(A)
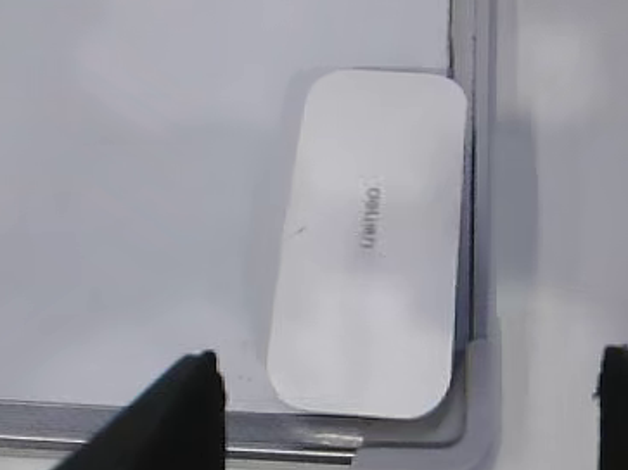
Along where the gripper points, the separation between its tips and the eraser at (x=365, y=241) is 16 cm.
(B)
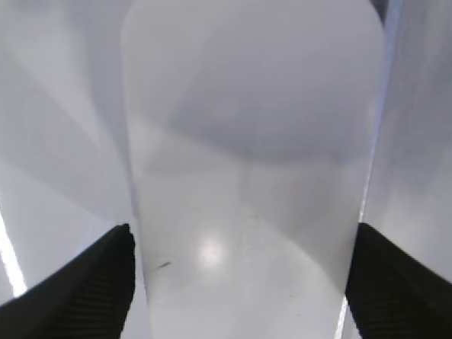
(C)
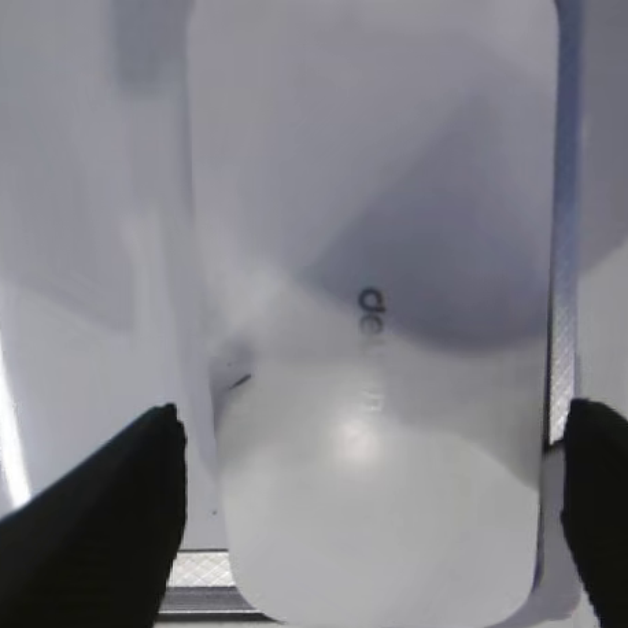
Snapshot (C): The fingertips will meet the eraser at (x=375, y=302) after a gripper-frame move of 0 cm right, 3 cm up and 0 cm forward.
